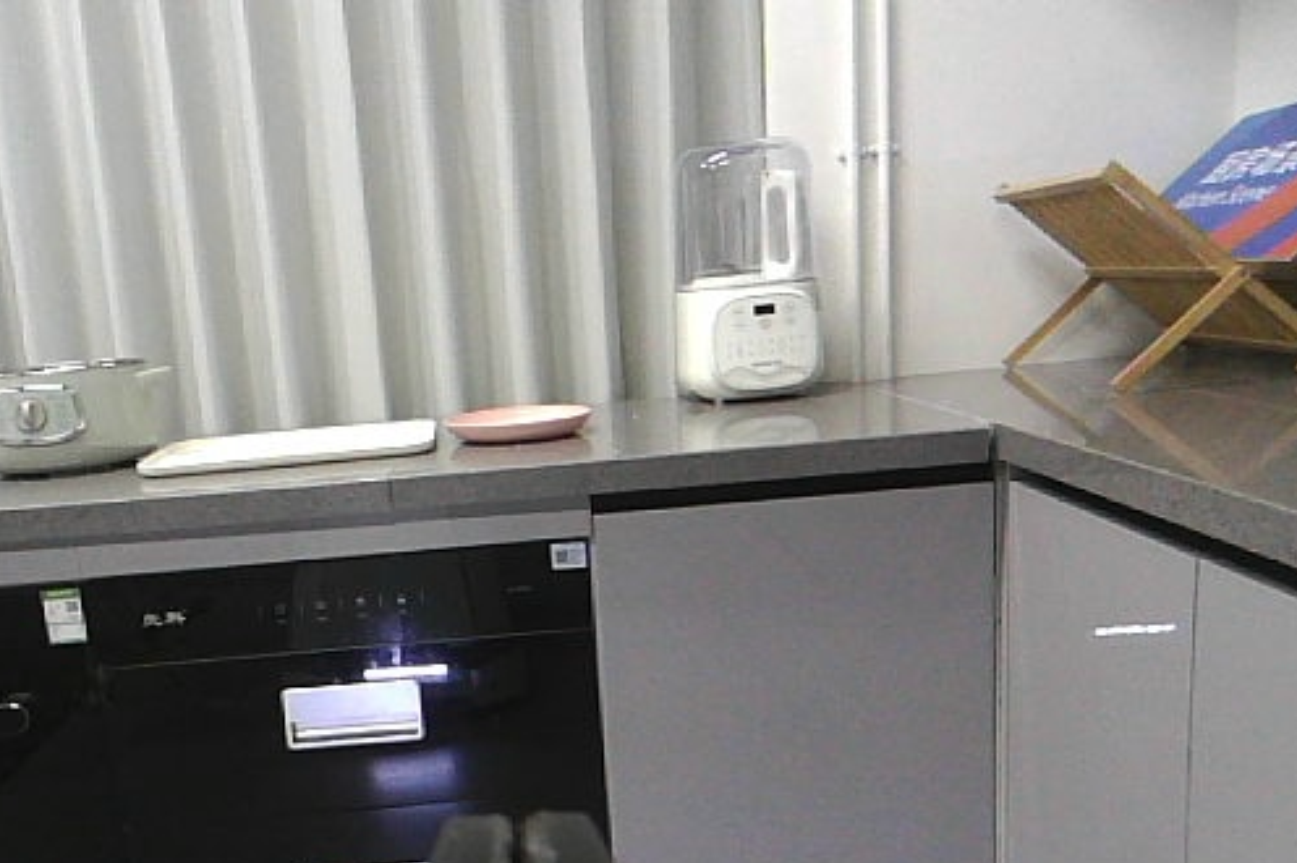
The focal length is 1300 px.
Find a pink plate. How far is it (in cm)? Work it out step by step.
Pixel: (521, 422)
Endpoints: (445, 423), (587, 423)
Apparent size = 587 - 445 = 142 px
True size ≈ 18.9 cm
Distance from the camera = focal length * true size / apparent size = 1300 * 18.9 / 142 = 173.0 cm
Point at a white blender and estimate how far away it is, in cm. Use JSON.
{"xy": [749, 270], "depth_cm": 189.8}
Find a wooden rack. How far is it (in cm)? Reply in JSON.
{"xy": [1149, 262], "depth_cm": 173.1}
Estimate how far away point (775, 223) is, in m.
1.861
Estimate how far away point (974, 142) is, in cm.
197.5
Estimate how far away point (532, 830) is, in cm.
11.1
